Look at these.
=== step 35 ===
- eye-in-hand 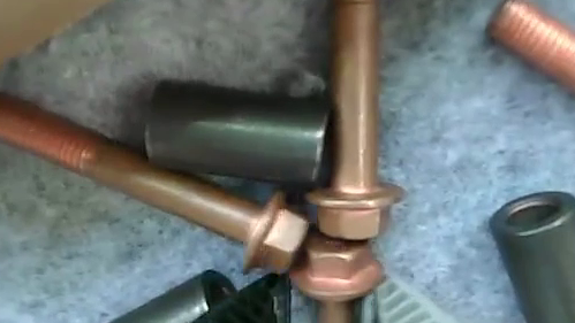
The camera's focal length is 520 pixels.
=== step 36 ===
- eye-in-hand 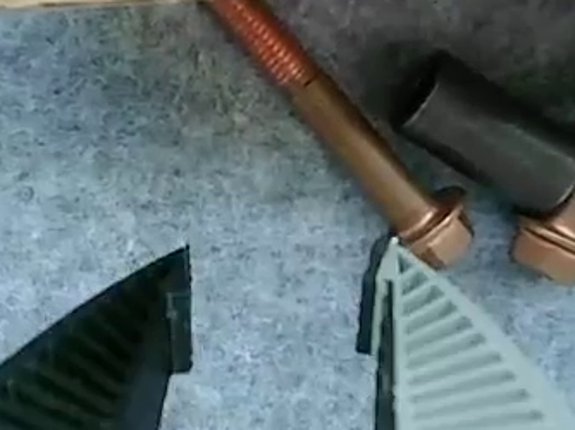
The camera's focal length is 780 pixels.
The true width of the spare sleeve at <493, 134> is 1.6 centimetres.
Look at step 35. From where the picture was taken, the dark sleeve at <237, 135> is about 9.0 centimetres away.
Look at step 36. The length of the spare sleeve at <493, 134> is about 3.6 centimetres.
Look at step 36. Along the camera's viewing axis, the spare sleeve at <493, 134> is 14.1 centimetres out.
